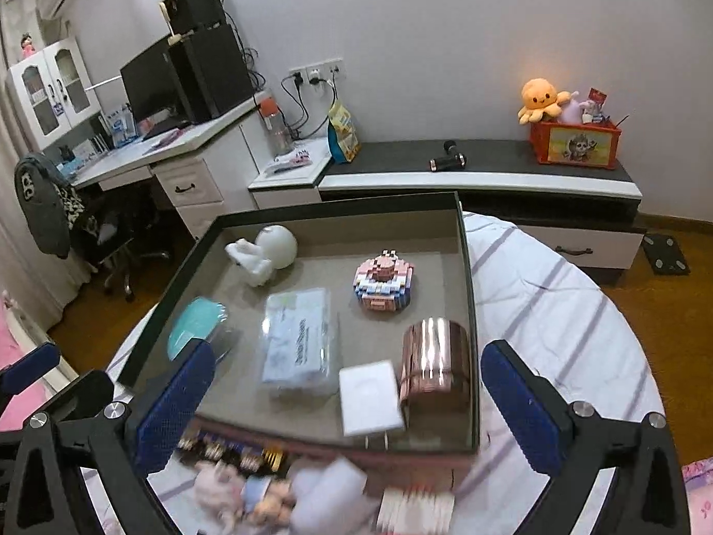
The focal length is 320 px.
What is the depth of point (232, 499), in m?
0.155
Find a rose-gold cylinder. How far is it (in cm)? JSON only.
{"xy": [437, 366], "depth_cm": 18.0}
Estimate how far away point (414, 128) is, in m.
1.232
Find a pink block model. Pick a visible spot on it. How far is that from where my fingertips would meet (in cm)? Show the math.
Where the fingertips would meet: pixel (348, 340), depth ≈ 12.9 cm
Pink block model: pixel (384, 284), depth ≈ 26.7 cm
Forward = object depth - fingertip depth = 26.7 - 12.9 = 13.8 cm
Right of the fingertips ≈ 3.1 cm
Down from the fingertips ≈ -1.0 cm
Distance = sqrt(forward^2 + right^2 + down^2) = sqrt(13.8^2 + 3.1^2 + (-1.0)^2) = 14.2 cm
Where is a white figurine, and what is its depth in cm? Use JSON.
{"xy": [262, 255], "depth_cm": 31.3}
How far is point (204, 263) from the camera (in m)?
0.340
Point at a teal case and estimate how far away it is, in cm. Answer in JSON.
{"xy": [195, 325], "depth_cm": 26.2}
